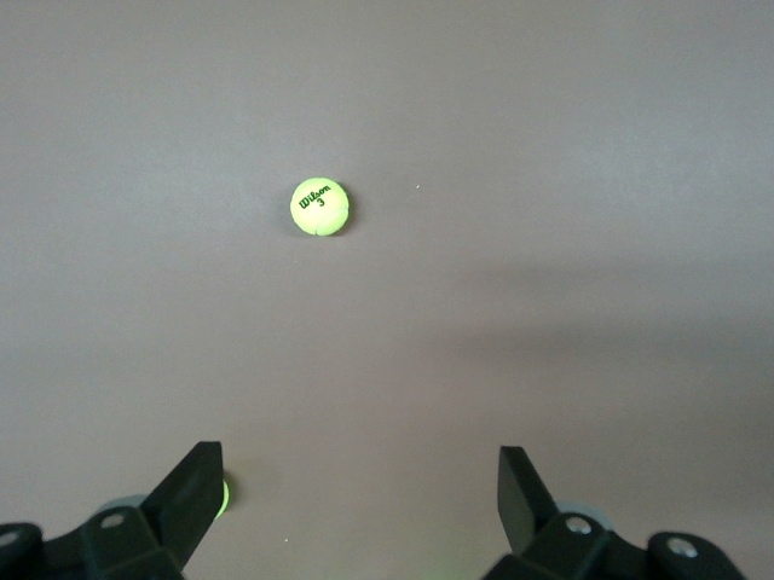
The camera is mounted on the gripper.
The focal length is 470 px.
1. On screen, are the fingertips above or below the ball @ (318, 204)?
Below.
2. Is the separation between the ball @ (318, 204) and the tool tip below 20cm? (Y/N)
N.
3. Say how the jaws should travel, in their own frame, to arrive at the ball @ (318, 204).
Left 7.3cm, up 13.2cm, forward 38.4cm.
